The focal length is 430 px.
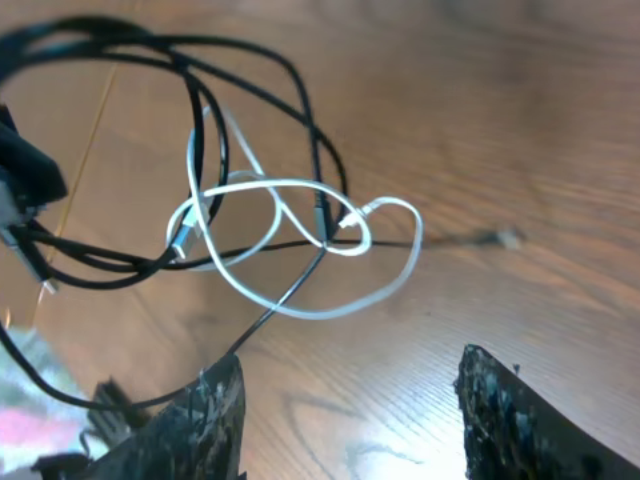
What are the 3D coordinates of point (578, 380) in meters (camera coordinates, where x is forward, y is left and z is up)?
(0.321, -0.198, -0.108)

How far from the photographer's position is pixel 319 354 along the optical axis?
0.476m

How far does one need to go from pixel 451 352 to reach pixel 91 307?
682 mm

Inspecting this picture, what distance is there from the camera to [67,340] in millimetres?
846

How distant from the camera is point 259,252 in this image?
559mm

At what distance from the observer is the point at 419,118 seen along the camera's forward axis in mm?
446

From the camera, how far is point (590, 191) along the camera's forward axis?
337 millimetres

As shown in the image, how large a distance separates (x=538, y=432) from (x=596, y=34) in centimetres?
40.9

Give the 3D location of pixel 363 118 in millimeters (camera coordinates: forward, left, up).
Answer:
(491, -50, 139)

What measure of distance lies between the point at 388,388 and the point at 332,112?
0.320 meters

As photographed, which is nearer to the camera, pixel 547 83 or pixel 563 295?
pixel 563 295

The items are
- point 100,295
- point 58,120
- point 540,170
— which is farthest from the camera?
point 58,120

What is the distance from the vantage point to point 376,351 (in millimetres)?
433

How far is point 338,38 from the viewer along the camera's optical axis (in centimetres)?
53.8

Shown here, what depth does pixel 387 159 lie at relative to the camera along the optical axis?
462 mm

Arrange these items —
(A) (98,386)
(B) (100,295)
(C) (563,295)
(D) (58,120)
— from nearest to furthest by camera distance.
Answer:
1. (C) (563,295)
2. (A) (98,386)
3. (B) (100,295)
4. (D) (58,120)

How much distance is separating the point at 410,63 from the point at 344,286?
252mm

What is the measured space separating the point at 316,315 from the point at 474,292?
180 mm

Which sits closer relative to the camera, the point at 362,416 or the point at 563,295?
the point at 563,295

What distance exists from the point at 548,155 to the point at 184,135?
553 mm

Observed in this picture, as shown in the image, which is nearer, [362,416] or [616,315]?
[616,315]

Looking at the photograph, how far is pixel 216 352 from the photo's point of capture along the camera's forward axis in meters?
0.578

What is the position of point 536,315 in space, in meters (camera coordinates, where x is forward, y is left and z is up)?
(0.346, -0.178, -0.062)
